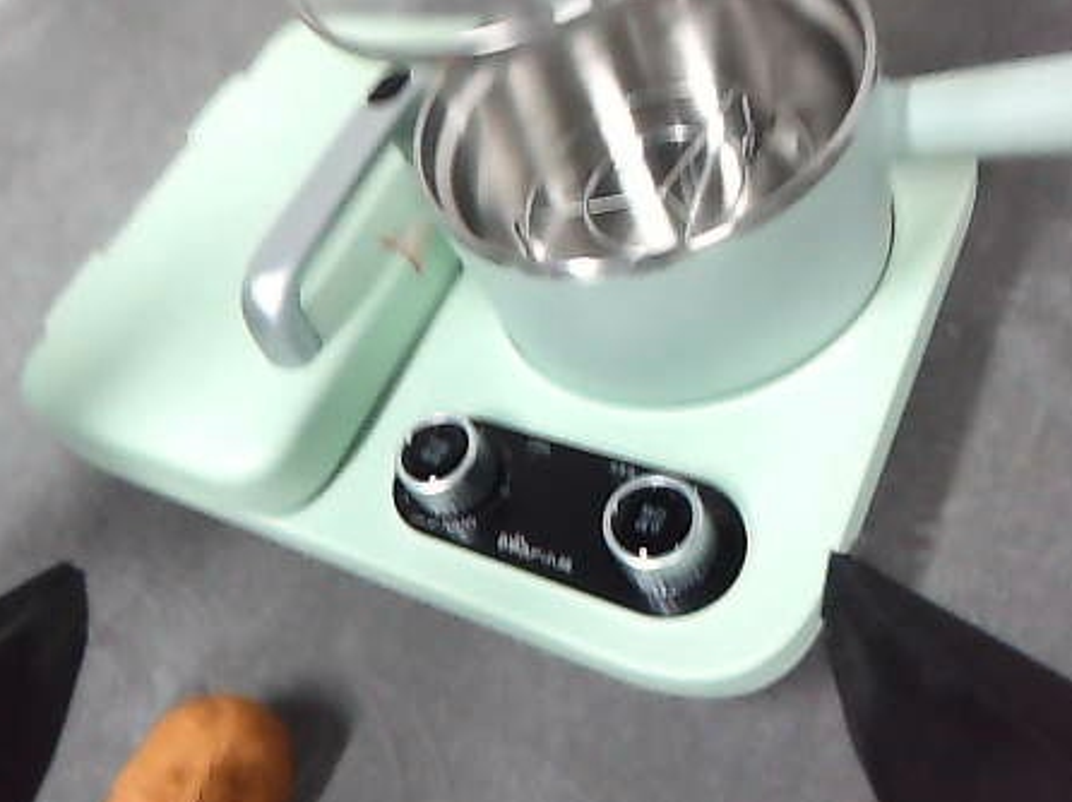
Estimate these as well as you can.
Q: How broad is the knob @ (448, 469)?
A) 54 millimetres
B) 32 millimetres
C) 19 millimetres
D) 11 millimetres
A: B)
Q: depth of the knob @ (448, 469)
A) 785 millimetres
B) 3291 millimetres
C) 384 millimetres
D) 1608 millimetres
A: C)
